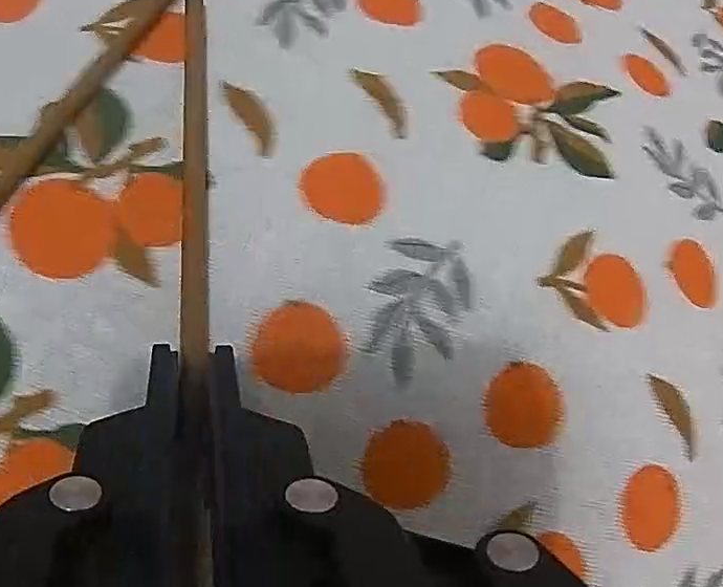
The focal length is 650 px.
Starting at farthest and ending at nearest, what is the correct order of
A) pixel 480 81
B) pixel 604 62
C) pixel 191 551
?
pixel 604 62 > pixel 480 81 > pixel 191 551

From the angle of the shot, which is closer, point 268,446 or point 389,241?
point 268,446

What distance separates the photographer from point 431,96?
17.6 centimetres

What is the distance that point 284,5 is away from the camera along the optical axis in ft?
0.584

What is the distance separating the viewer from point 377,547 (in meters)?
0.077

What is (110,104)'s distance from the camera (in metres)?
0.149

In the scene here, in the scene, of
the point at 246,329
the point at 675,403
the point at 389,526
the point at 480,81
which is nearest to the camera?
the point at 389,526

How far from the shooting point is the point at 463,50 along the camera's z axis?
187mm

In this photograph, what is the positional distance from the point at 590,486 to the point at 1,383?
0.435 feet

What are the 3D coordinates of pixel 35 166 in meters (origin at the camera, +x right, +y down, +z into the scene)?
(-0.077, -0.030, 0.137)

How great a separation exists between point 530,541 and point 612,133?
14.8 centimetres

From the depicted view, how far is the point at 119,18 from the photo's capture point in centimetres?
16.2

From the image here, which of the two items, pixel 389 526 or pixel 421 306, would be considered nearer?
pixel 389 526

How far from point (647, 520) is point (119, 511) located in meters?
0.125

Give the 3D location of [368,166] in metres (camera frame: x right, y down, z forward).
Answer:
(0.002, -0.032, 0.161)

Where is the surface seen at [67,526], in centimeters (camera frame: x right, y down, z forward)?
(-3.4, 3.0, 7.0)

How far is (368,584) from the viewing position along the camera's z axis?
7.0 centimetres

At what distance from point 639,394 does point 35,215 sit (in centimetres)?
15.5

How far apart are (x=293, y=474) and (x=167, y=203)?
7.7 cm

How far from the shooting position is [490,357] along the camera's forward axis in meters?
0.148

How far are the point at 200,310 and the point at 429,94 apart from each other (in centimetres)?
9.1

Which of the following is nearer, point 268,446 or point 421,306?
point 268,446

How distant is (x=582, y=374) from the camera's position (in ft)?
0.500
